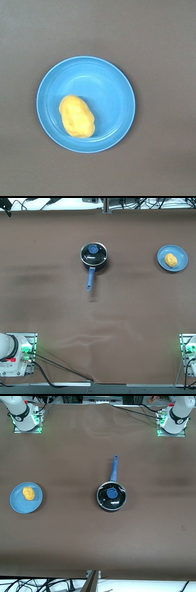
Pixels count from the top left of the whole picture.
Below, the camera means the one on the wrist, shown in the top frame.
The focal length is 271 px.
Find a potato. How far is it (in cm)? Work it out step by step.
Location: (77, 116)
Endpoints: (69, 95), (84, 137)
Apparent span = √((84 - 69)² + (137 - 95)²) = 45 px
Physical span ≈ 8.7 cm
Depth = focal length · physical span / apparent span = 271 · 8.7 / 45 = 52.4 cm
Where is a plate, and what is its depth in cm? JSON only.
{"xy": [116, 85], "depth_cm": 55.2}
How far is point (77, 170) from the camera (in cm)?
58.6
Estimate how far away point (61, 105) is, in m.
0.53
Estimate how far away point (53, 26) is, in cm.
53.7
